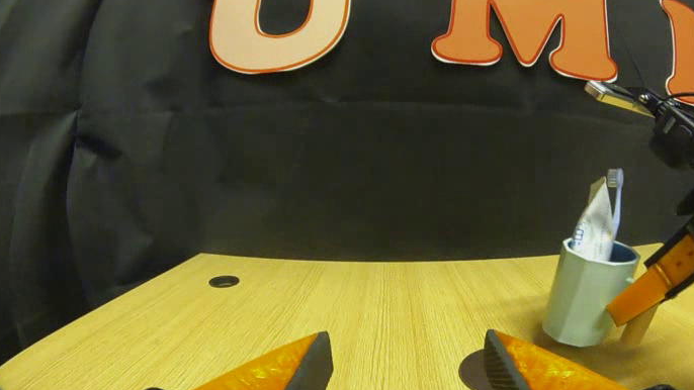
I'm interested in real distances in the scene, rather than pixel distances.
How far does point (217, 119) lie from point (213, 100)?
1.64 inches

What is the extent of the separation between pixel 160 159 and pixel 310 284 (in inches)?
16.37

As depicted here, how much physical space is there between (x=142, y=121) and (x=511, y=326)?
2.550ft

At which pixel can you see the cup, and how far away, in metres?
(585, 295), 0.231 metres

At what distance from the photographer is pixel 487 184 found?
52.7 centimetres

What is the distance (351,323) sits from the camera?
0.397m

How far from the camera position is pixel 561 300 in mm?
254

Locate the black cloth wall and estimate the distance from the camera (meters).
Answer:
(366, 162), 0.545 meters

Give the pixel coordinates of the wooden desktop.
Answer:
[374, 311]

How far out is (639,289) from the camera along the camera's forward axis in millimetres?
184

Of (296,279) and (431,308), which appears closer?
(431,308)

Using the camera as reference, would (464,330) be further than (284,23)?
No

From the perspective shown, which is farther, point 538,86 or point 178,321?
point 538,86

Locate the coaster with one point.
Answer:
(479,372)

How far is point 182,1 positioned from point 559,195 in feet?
2.915

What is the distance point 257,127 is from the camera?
55.0cm

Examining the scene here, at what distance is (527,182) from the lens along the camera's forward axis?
0.515 meters

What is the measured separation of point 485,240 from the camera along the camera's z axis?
55.9 centimetres

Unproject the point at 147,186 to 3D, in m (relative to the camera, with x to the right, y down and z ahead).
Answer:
(-0.435, -0.022, 0.605)

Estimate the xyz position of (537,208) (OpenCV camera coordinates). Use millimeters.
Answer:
(351, 29, 526)

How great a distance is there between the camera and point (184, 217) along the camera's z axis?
0.618 meters
